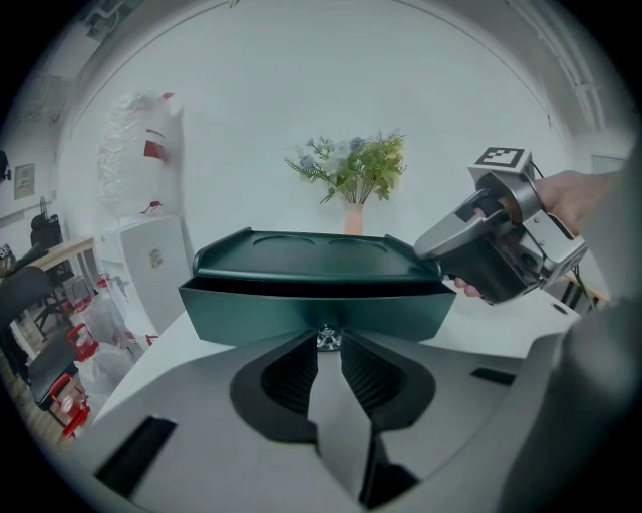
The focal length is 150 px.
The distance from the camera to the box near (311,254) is 16.4 cm.
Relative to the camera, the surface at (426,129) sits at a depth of 40.1 cm.
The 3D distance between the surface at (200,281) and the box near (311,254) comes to 11.9 cm.
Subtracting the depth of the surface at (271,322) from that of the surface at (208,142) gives 28.3 cm.
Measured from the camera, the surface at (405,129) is 40.7 cm away.
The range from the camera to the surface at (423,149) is 43.0 cm.
